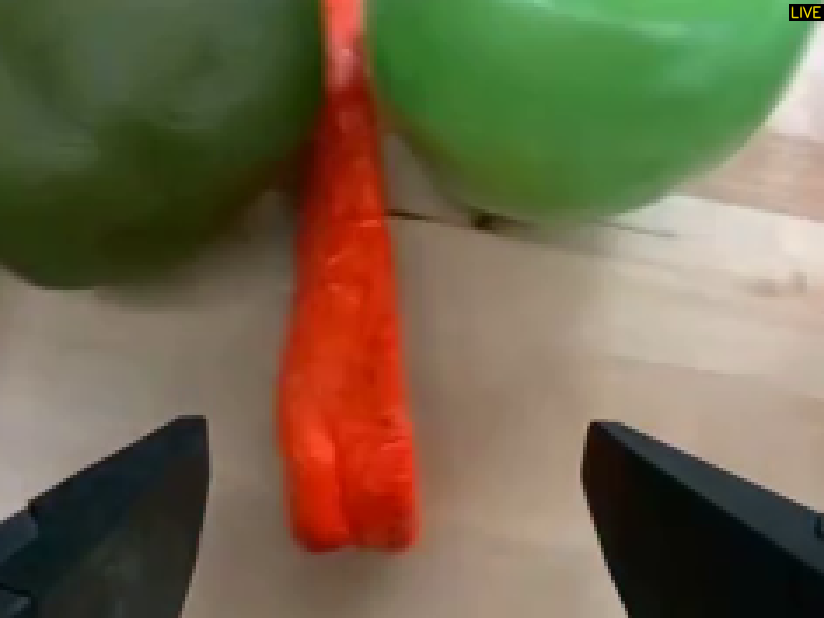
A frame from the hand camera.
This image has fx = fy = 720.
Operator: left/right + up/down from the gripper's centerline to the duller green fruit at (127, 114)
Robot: You point straight at the duller green fruit at (127, 114) after moving 0.048 meters left and 0.048 meters up.
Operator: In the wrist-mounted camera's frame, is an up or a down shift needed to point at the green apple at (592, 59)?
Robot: To aim directly at the green apple at (592, 59), the end effector must shift, in its own camera frame, up.
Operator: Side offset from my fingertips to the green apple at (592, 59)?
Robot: The sideways correction needed to align the end effector with the green apple at (592, 59) is 0.030 meters right.
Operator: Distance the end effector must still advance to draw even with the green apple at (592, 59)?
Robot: In the pointing direction, the distance still to close between the jaws and the green apple at (592, 59) is 0.029 meters.
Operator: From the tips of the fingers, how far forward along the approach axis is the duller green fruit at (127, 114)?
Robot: The approach depth from the fingertips to the duller green fruit at (127, 114) is about 0.031 meters.
